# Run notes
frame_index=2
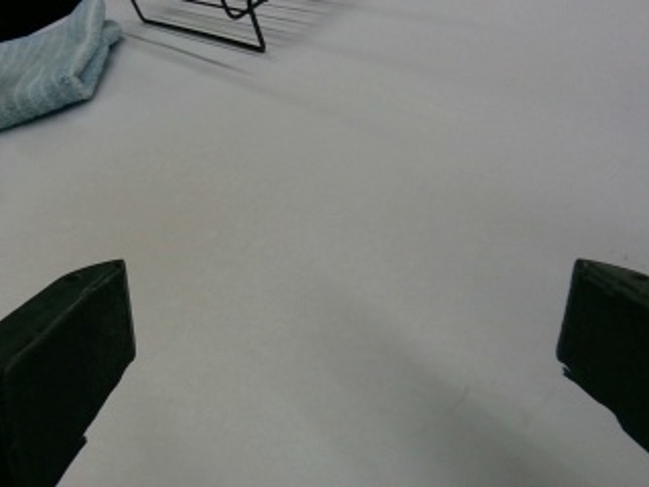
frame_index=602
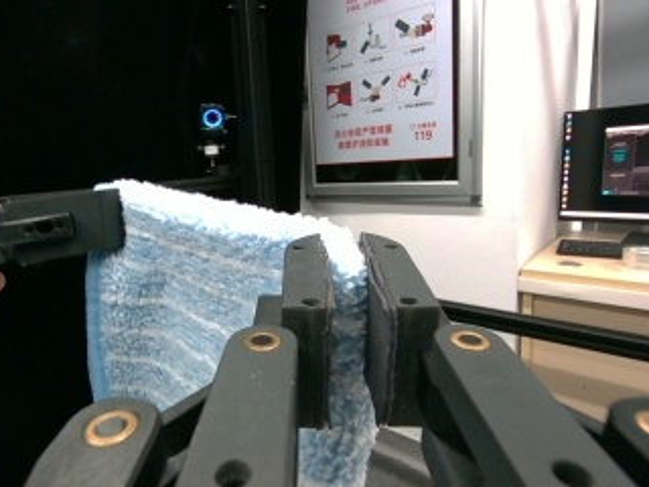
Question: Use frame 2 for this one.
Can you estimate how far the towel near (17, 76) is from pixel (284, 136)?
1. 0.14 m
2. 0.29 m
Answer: 2. 0.29 m

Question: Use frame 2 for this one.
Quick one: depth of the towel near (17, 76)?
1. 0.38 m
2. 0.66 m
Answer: 1. 0.38 m

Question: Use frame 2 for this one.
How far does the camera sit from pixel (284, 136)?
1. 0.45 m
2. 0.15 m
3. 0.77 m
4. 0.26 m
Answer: 4. 0.26 m

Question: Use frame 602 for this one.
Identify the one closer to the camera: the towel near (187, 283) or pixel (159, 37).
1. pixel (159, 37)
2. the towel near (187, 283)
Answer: 2. the towel near (187, 283)

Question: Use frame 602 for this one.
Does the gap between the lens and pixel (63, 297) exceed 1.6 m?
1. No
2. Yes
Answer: 1. No

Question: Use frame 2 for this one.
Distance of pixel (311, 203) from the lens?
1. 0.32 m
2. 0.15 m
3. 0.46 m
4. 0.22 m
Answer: 4. 0.22 m

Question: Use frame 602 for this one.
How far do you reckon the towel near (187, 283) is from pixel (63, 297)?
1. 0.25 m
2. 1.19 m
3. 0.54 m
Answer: 2. 1.19 m

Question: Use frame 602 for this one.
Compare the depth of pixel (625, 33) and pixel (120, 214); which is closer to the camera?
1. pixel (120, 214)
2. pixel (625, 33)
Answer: 1. pixel (120, 214)

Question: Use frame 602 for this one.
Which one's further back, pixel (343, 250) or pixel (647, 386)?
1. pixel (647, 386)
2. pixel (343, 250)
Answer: 1. pixel (647, 386)

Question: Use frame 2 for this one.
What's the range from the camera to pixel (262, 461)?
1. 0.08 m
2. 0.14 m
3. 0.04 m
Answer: 2. 0.14 m

